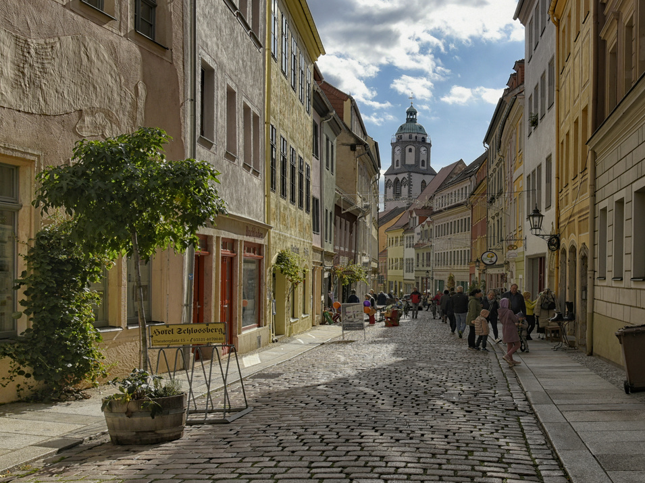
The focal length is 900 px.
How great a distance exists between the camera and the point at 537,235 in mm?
28140

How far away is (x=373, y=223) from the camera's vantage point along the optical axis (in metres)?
74.7

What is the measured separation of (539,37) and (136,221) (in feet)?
92.7

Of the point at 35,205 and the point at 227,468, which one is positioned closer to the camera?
the point at 227,468

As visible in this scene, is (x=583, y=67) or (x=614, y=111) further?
(x=583, y=67)

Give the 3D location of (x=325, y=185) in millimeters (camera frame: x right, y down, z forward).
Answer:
(159, -2418, 38856)

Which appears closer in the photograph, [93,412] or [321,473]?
[321,473]

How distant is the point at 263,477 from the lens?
719cm

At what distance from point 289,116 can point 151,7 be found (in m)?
12.7

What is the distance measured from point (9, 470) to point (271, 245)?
17264mm

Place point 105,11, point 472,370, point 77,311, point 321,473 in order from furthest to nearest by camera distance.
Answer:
point 472,370, point 105,11, point 77,311, point 321,473

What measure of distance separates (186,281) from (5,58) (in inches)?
234

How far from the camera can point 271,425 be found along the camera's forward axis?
9.88 meters

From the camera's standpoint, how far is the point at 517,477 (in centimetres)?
713

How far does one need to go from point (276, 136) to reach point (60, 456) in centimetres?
1778

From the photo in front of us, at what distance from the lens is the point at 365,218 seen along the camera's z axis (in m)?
65.3

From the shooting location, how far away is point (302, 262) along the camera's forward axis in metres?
30.5

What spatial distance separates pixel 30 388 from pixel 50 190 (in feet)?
10.7

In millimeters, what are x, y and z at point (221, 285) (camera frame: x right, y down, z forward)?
(-2165, 935, 19762)

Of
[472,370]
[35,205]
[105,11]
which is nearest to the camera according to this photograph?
[35,205]

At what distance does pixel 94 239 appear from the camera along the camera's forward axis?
948 cm

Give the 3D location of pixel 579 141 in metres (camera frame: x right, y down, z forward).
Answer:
(6.90, -2.67, 23.51)

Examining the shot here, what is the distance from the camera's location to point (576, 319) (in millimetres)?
22208
